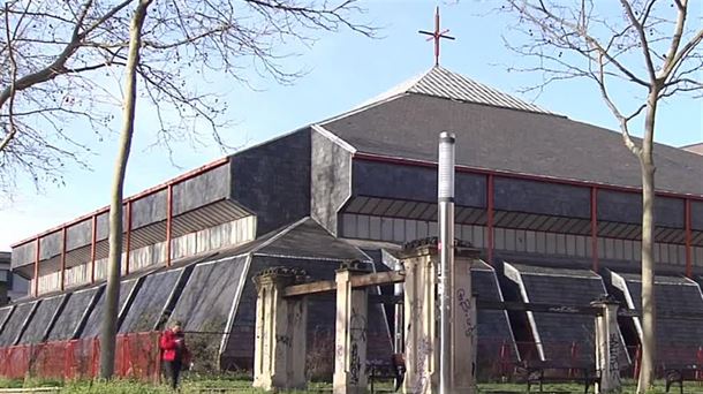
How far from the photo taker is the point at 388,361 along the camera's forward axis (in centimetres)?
2945

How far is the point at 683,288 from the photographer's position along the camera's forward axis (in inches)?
2144

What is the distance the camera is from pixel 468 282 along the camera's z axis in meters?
19.3

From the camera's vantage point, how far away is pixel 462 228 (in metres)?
51.1

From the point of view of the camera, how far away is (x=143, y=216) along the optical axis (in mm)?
59531

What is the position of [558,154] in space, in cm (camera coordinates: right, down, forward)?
(1114, -226, 5769)

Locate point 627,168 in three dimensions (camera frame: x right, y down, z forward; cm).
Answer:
(1505, -154, 5844)

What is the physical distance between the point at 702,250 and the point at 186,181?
28273mm

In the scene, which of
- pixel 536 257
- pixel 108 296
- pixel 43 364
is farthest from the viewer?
pixel 536 257

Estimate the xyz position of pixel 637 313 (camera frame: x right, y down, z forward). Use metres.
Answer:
(7.99, 3.27, 29.91)

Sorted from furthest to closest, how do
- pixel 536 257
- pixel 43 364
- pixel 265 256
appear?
pixel 536 257 > pixel 265 256 > pixel 43 364

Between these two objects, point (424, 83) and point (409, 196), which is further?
point (424, 83)

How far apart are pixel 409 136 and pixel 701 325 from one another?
1728cm

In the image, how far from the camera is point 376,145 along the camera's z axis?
50344mm

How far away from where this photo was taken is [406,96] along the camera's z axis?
6106 cm

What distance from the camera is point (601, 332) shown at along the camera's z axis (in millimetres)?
25719

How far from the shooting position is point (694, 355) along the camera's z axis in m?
50.2

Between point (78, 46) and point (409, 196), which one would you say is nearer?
point (78, 46)

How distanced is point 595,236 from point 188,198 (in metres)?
20.5

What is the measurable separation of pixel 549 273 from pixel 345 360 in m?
29.8

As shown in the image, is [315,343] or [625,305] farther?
[625,305]

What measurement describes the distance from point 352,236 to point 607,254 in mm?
14740

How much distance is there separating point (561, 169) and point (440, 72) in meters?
16.1
